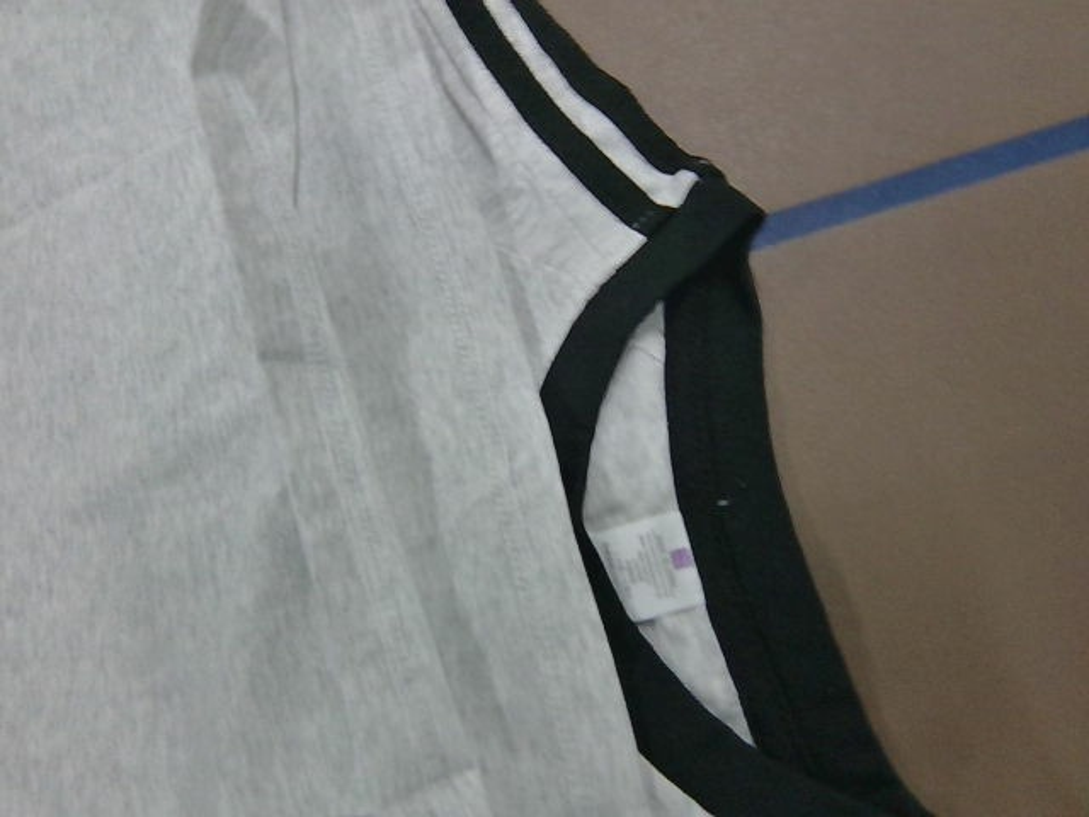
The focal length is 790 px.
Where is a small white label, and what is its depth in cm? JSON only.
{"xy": [649, 560], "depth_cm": 21.7}
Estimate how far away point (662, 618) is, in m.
0.214
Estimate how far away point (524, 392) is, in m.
0.234
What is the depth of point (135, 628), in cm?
23.7
